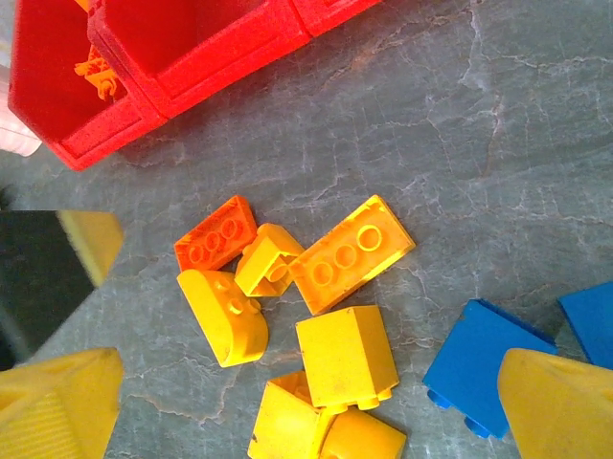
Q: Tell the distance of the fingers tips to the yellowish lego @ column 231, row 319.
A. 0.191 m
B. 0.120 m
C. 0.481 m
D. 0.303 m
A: B. 0.120 m
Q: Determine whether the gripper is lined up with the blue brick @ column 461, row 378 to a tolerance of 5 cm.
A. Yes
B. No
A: B. No
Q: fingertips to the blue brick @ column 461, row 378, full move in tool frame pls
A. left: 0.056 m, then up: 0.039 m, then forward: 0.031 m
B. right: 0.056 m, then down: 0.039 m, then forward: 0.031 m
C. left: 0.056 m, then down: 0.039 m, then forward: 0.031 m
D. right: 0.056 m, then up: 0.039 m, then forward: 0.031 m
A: B. right: 0.056 m, then down: 0.039 m, then forward: 0.031 m
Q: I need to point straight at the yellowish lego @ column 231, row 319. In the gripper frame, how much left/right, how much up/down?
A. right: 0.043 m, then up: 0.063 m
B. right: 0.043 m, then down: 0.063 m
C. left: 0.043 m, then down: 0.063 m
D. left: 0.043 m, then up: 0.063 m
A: C. left: 0.043 m, then down: 0.063 m
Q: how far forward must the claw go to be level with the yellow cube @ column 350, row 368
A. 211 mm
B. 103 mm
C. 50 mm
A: C. 50 mm
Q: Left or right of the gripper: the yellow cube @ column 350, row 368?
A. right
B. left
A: A. right
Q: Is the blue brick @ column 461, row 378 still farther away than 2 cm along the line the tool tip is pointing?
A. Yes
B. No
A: A. Yes
